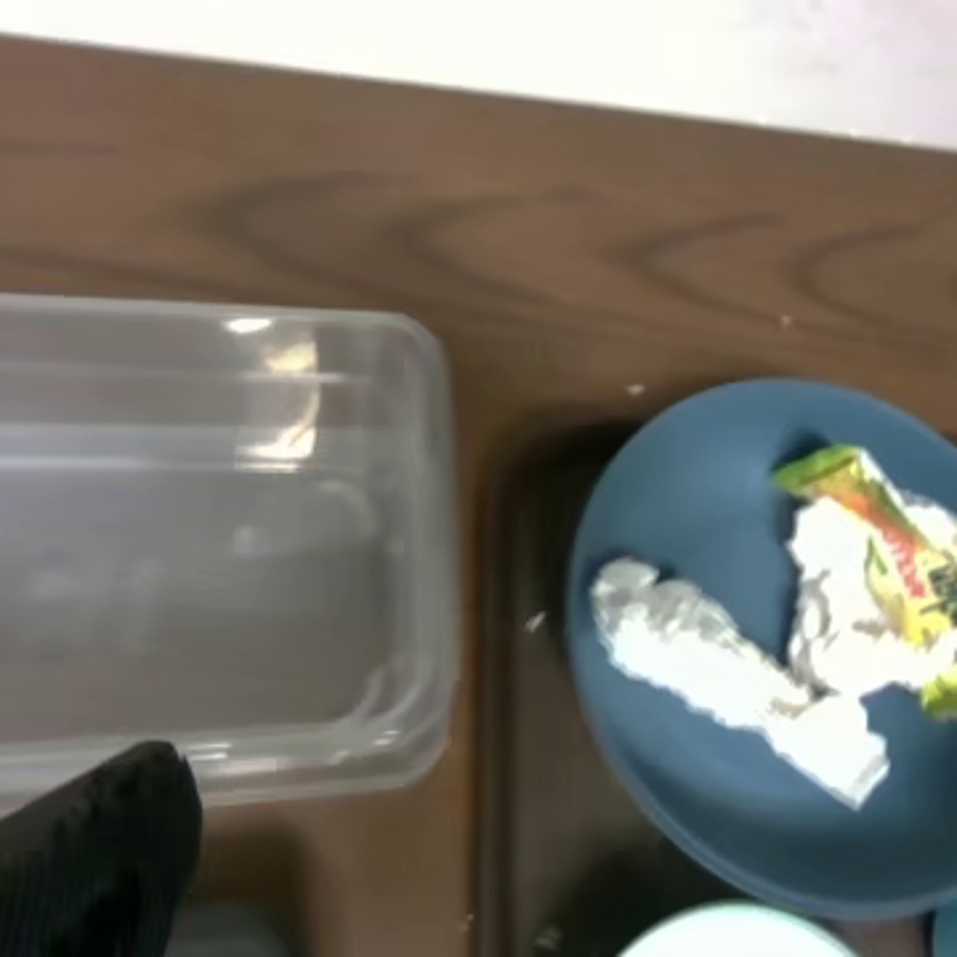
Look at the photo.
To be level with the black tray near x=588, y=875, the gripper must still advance 0.15 meters.
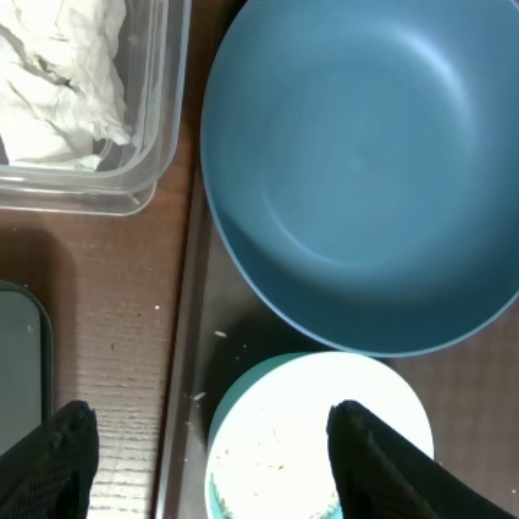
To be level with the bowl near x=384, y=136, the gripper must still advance 0.21 meters.
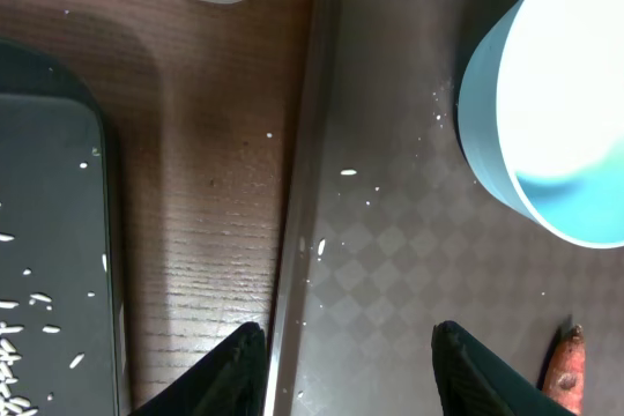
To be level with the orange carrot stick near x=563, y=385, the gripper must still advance 0.07 meters.
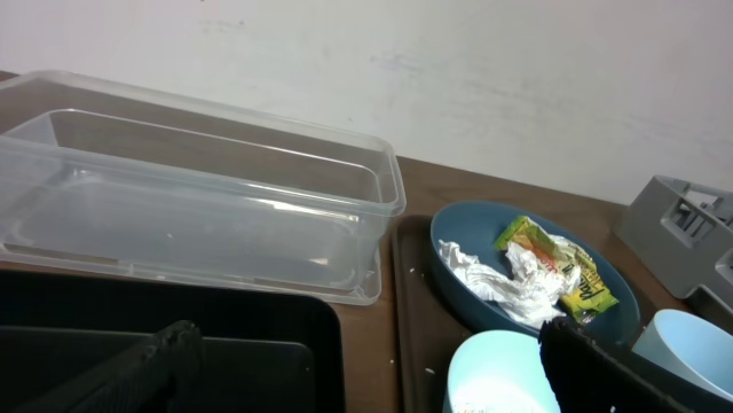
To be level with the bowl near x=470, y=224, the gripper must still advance 0.31 meters.
